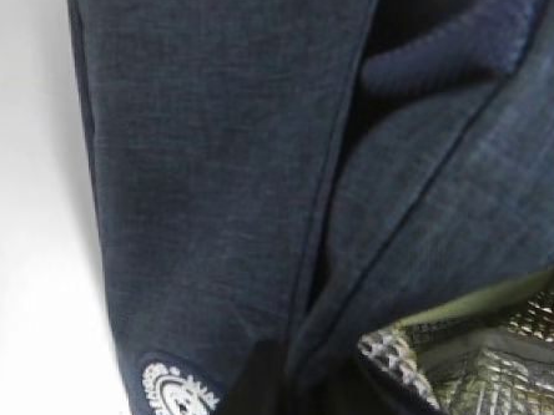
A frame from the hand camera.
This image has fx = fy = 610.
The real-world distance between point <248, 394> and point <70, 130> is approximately 23 centimetres.
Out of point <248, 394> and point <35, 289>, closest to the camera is point <248, 394>.
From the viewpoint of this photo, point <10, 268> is 30 centimetres away.
